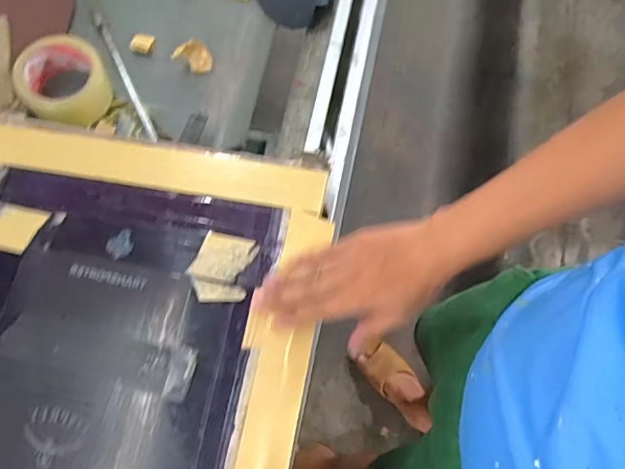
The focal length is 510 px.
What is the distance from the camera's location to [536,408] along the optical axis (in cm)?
30.5

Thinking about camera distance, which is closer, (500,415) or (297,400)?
(500,415)

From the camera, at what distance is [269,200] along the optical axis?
0.535 metres

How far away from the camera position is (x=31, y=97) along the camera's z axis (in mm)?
586

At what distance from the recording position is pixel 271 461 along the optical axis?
46.3 cm

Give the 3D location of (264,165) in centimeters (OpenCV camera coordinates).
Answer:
(-5.1, -7.4, 54.7)

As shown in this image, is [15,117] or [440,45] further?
[440,45]

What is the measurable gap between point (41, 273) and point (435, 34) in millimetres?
1425

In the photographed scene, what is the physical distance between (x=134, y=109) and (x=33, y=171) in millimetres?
143

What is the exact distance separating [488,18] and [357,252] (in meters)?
1.453

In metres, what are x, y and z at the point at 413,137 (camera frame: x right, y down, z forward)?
(0.292, -0.281, 1.482)

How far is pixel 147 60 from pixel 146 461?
47.6 centimetres

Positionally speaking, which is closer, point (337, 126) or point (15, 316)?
point (15, 316)

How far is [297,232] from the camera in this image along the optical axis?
528 mm

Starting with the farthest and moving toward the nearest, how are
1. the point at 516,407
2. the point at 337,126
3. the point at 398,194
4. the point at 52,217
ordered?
the point at 398,194, the point at 337,126, the point at 52,217, the point at 516,407

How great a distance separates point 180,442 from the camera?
465mm

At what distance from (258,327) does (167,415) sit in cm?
11.6

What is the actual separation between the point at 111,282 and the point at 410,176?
1151 mm

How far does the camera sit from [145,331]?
49.9 cm

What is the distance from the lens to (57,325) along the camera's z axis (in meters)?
0.502

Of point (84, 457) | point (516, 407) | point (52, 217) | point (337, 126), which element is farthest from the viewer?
point (337, 126)

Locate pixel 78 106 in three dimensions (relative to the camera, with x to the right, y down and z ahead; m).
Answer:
(-0.277, -0.152, 0.603)

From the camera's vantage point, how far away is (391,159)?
1.500 m
